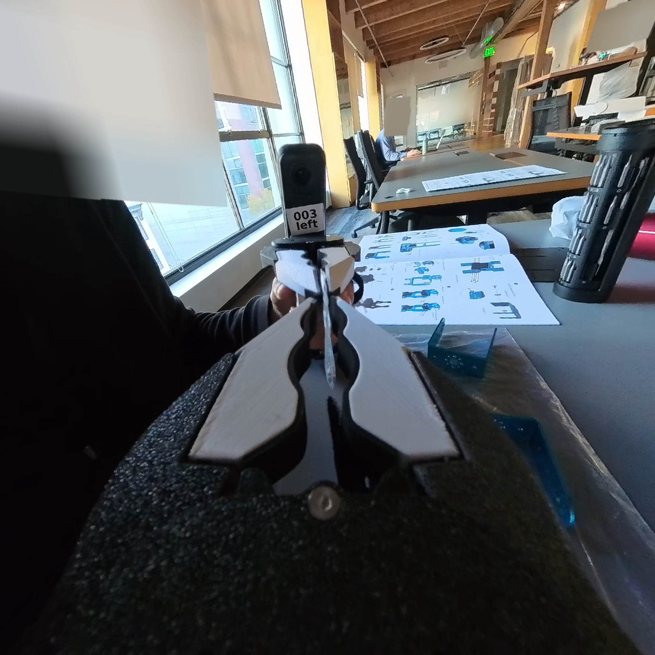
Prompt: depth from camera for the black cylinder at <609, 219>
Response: 289 mm

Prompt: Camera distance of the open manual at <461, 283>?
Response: 424 mm

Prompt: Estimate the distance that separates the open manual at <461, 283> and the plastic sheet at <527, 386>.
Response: 212 mm

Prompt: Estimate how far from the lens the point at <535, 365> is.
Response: 271 mm

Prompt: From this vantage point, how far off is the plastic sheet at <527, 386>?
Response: 252 mm

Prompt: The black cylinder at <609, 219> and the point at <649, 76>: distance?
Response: 4068 mm

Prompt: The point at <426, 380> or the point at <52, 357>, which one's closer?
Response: the point at <426, 380>

